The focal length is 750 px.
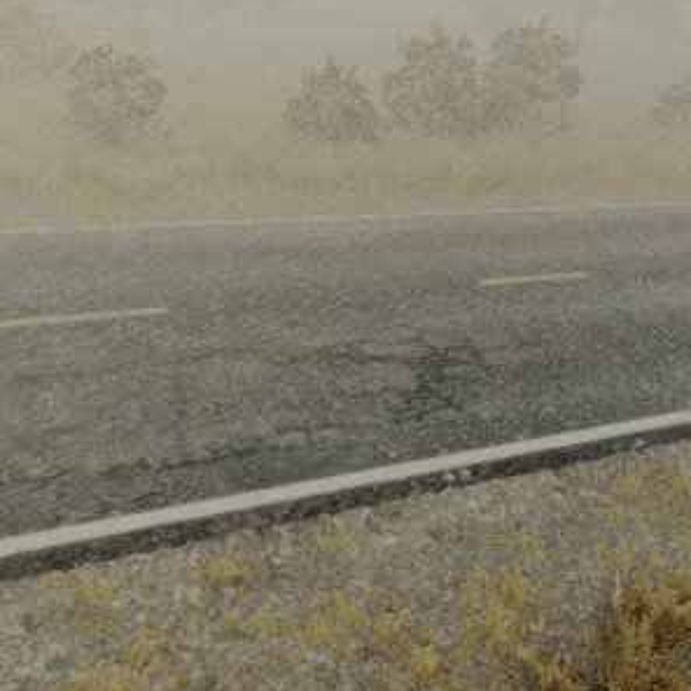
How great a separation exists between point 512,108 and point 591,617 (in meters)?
17.0

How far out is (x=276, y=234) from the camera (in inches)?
473

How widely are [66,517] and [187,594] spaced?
1223mm

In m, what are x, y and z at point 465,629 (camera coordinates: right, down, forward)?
(0.82, 1.93, 4.86)

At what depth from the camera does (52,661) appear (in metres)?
4.87

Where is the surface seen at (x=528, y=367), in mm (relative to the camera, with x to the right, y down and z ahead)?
(2067, 259, 8138)

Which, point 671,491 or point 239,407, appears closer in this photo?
point 671,491

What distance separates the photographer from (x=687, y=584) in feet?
16.1

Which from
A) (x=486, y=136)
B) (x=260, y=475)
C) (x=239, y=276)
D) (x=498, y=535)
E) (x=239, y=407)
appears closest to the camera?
(x=498, y=535)

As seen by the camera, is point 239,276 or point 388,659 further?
point 239,276

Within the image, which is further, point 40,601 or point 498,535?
point 498,535

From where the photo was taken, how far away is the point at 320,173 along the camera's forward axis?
15.1 metres

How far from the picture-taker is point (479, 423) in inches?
281

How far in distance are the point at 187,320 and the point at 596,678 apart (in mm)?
5947

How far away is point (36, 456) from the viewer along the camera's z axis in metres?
6.52

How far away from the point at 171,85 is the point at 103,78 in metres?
7.70

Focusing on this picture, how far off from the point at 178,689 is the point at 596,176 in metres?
15.9

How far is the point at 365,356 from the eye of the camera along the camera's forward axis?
8.23 metres

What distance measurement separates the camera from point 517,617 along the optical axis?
5128 millimetres

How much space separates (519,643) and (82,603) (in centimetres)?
300

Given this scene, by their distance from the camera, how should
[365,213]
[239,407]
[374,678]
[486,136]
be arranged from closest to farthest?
1. [374,678]
2. [239,407]
3. [365,213]
4. [486,136]

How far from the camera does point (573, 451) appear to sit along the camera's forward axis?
6.85 metres
